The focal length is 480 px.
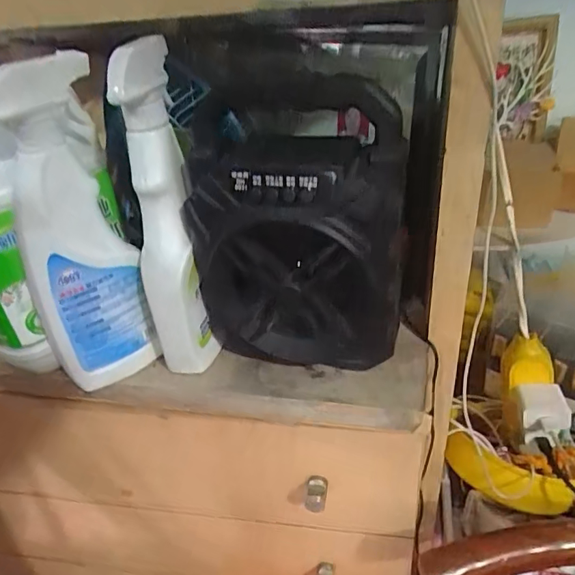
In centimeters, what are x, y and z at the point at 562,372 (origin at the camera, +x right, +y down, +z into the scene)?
(35.1, 10.9, 61.6)

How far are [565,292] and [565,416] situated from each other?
0.557 feet

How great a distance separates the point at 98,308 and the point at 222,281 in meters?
0.10

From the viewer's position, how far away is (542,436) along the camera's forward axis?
0.56 m

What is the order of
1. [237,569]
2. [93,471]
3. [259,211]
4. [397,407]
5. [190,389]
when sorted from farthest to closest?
[237,569]
[93,471]
[190,389]
[397,407]
[259,211]

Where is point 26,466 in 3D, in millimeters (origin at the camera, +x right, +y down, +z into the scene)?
(-284, 196, 527)

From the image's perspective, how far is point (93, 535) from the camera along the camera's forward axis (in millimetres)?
583

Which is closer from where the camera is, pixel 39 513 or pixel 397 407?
pixel 397 407

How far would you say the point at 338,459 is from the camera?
427mm

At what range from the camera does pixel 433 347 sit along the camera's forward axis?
433mm

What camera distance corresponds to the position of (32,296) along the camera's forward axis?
1.231 ft

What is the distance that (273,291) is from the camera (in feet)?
1.22

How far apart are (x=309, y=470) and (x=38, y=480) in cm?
31.5

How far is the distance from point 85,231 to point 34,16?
159mm

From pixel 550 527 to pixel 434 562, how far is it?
104 mm

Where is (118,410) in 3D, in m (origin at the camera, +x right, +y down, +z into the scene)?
(-0.157, 0.114, 0.448)

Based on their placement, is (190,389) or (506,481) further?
(506,481)

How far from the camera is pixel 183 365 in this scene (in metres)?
0.41

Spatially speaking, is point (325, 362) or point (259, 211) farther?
point (325, 362)

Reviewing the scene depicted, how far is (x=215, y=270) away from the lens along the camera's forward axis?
38.3cm

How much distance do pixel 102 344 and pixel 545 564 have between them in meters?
0.41

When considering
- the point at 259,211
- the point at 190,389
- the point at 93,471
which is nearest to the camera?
the point at 259,211

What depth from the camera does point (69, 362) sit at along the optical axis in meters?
0.40
